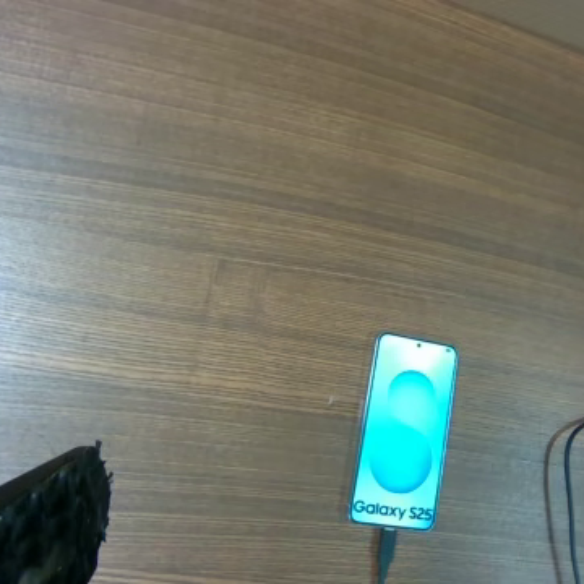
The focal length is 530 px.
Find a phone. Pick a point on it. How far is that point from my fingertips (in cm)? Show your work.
Where the fingertips would meet: at (357, 479), depth ~ 9.5 cm
Phone: at (403, 445), depth ~ 41.3 cm
Forward = object depth - fingertip depth = 41.3 - 9.5 = 31.8 cm
Right of the fingertips ~ 3.2 cm
Down from the fingertips ~ 8.6 cm
Straight-line distance = sqrt(forward**2 + right**2 + down**2) = sqrt(31.8**2 + 3.2**2 + 8.6**2) = 33.1 cm
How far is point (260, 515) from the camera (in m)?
0.38
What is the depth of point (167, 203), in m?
0.40
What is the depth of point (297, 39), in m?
0.45
